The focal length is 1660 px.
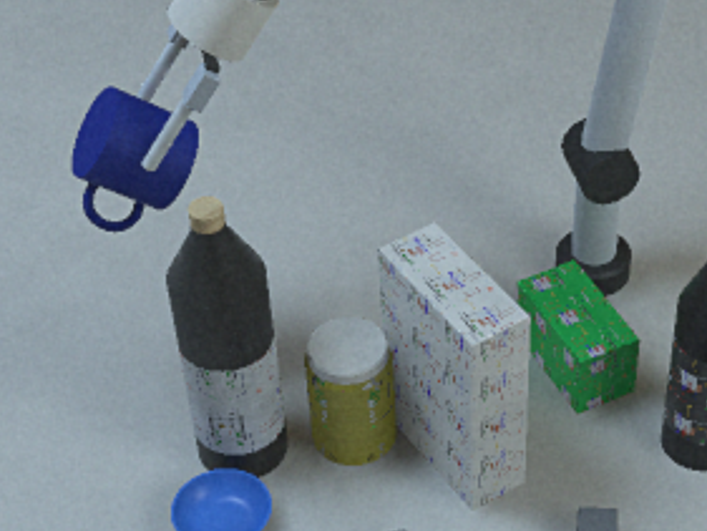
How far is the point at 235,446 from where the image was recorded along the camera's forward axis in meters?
1.562

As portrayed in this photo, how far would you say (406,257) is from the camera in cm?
148.1

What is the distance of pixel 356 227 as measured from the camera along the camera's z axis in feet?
6.072

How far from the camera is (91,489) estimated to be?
1600 millimetres

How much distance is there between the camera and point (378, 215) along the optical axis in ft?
6.116
